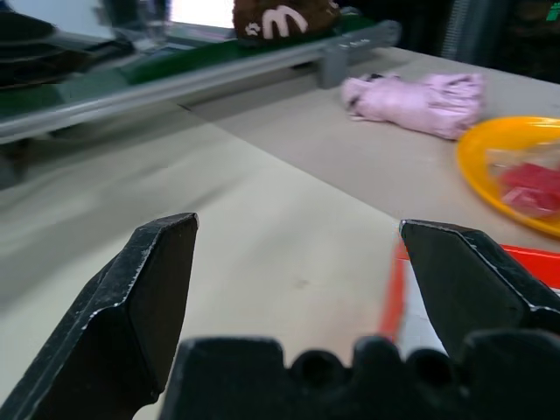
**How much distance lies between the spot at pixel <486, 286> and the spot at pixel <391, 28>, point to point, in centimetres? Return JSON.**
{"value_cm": 58.7}

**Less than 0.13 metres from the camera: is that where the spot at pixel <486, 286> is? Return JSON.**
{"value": true}

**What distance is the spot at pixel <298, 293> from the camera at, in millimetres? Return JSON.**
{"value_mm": 244}

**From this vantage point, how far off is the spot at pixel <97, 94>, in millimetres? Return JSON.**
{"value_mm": 390}

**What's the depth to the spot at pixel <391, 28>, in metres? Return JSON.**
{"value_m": 0.550}

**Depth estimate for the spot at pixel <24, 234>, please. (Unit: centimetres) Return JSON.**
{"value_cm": 32.0}

